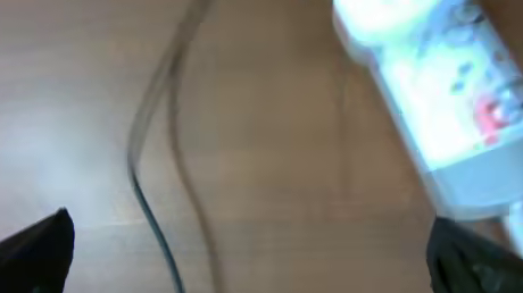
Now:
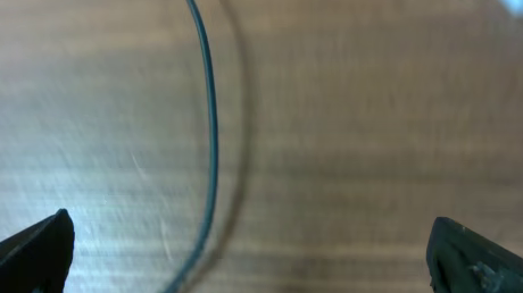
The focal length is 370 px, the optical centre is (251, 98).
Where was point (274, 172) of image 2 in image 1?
out of view
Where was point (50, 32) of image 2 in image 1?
[21, 207]
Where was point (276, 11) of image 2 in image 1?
[238, 197]
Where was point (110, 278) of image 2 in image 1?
out of view
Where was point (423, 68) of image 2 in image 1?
[366, 275]
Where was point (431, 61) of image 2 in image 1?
[373, 268]
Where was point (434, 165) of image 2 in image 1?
out of view
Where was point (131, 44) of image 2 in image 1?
[106, 230]
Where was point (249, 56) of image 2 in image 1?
[218, 253]
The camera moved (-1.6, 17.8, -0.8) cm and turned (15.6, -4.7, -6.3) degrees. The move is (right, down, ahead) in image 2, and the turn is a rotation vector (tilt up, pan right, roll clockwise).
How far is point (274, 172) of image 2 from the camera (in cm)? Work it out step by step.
Same point in image 1: out of view, so can't triangulate
Depth by eye ≈ 16.6 cm
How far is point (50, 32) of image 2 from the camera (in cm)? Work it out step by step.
Same point in image 1: (21, 207)
Lens distortion: small
Without the rotation = (21, 207) rotated by (-15.6, 4.7, 6.3) degrees = (21, 292)
Shift in y = 292 − 32 = 260 px
Pixels from centre = 292 − 98 = 194 px
Depth = (focal length × move down − pixels from centre × move ahead) / shift = (370 × 17.8 − 194 × (-0.8)) / 260 = (6586 − (-155.2)) / 260 = 6741.2 / 260 = 25.9 cm
